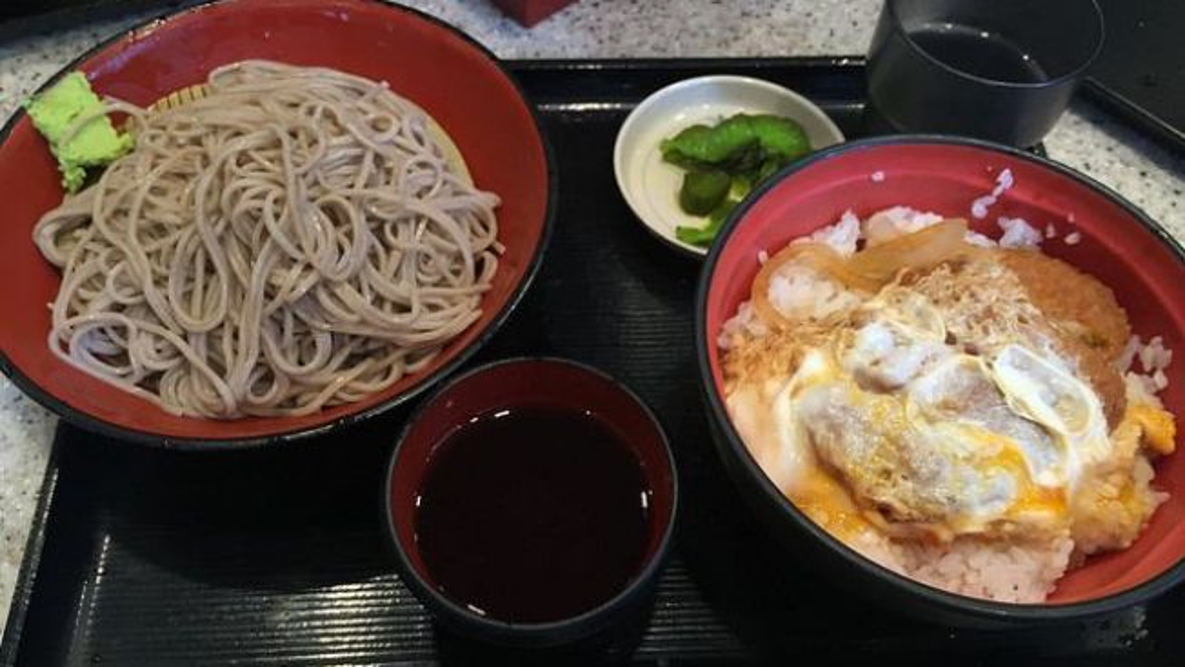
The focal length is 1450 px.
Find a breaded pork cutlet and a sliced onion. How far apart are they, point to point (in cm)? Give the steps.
Breaded pork cutlet: at (1078, 320), depth ~ 45.0 cm
Sliced onion: at (864, 262), depth ~ 46.3 cm
Difference across the image ~ 6.7 cm
Depth difference = 46.3 - 45.0 = 1.3 cm
Distance = sqrt(difference across the image**2 + depth difference**2) = sqrt(6.7**2 + 1.3**2) = 6.8 cm
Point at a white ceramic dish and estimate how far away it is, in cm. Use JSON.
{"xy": [682, 113], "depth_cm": 55.0}
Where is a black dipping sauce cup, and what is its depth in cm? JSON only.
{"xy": [526, 398], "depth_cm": 45.3}
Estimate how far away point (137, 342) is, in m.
0.468
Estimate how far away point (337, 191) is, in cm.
48.5
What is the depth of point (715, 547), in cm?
45.3
